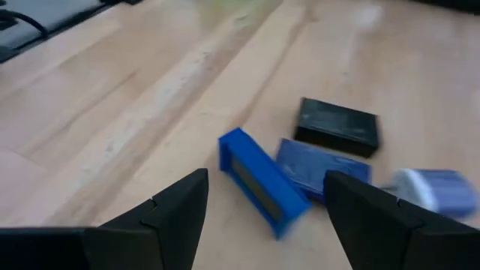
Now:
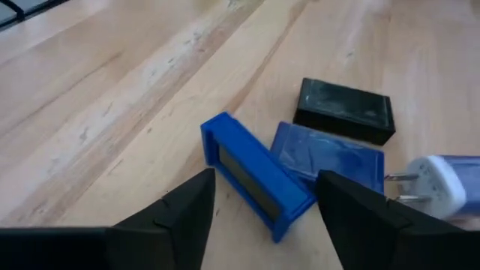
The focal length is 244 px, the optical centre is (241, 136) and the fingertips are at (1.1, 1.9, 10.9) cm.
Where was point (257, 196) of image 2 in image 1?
[264, 202]
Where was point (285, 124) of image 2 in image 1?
[287, 141]
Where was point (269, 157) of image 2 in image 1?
[275, 169]
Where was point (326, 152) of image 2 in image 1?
[322, 165]
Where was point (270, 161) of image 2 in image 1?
[276, 172]
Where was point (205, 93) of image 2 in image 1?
[215, 109]
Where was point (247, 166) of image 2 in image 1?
[256, 176]
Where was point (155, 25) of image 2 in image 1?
[167, 44]
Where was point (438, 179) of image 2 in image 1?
[414, 190]
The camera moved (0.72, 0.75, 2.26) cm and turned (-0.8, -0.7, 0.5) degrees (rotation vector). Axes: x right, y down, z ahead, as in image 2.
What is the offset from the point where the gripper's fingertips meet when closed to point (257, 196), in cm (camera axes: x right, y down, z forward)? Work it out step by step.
Same point in image 1: (264, 202)
Lens distortion: small
Without the rotation = (264, 202) rotated by (0.8, 0.7, -0.5) degrees = (267, 198)
Parallax in x = 267 − 257 = 10 px
Pixels from centre = 267 − 241 = 26 px
Depth = (focal length × move right − pixels from centre × move ahead) / parallax = (244 × 0.72 − 26 × 2.26) / 10 = (175.68 − 58.76) / 10 = 116.92 / 10 = 11.7 cm
Right of the camera = (x − centre x) × depth / focal length = (257 − 241) × 11.7 / 244 = 0.8 cm
Down from the camera = (y − centre y) × depth / focal length = (196 − 136) × 11.7 / 244 = 2.9 cm
From the fingertips = (right, down, depth) − fingertips = (0.8, 2.9, 11.7) − (1.1, 1.9, 10.9) = (-0.3, 1.0, 0.8) cm
Would the fingertips close on that exact spot? maybe
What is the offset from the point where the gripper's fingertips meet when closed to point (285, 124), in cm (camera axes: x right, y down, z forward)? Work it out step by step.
Same point in image 1: (287, 141)
Lens distortion: small
Without the rotation = (287, 141) rotated by (0.8, 0.7, -0.5) degrees = (290, 137)
Parallax in y = 137 − 124 = 13 px
Pixels from centre = 137 − 136 = 1 px
Depth = (focal length × move down − pixels from centre × move ahead) / parallax = (244 × 0.75 − 1 × 2.26) / 13 = (183 − 2.26) / 13 = 180.74 / 13 = 13.9 cm
Right of the camera = (x − centre x) × depth / focal length = (285 − 241) × 13.9 / 244 = 2.5 cm
Down from the camera = (y − centre y) × depth / focal length = (124 − 136) × 13.9 / 244 = -0.7 cm
From the fingertips = (right, down, depth) − fingertips = (2.5, -0.7, 13.9) − (1.1, 1.9, 10.9) = (1.4, -2.6, 3.0) cm
Would the fingertips close on that exact spot? no
